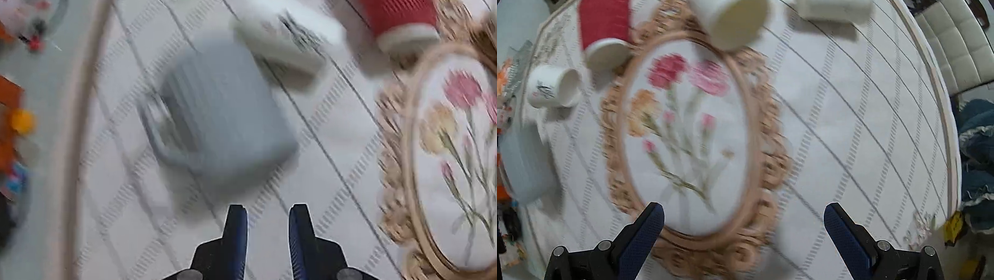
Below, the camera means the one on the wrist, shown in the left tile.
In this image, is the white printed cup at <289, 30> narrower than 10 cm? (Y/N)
Y
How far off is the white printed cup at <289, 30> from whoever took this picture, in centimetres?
26.6 cm
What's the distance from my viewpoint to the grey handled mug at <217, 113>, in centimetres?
24.5 cm
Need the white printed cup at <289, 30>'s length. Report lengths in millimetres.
85 mm
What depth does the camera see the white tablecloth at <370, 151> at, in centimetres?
29.4 cm
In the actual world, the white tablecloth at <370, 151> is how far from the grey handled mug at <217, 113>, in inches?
5.7 in
